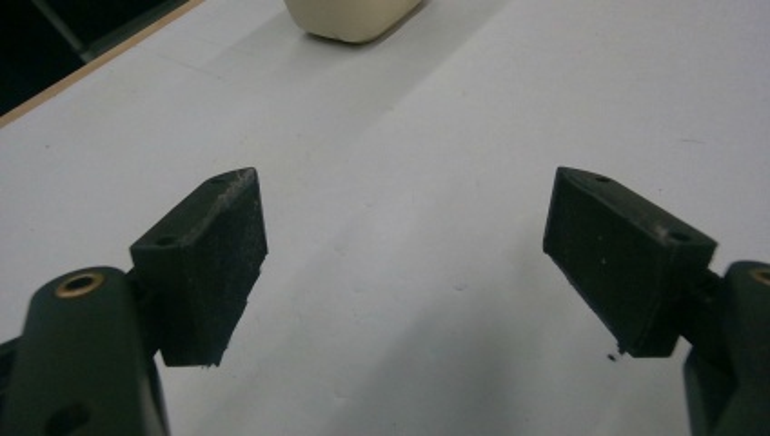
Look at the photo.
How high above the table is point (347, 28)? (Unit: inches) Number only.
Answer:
0.6
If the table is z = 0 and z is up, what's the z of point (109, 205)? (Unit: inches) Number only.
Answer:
0.0
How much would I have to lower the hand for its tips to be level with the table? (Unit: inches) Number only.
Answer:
1.6
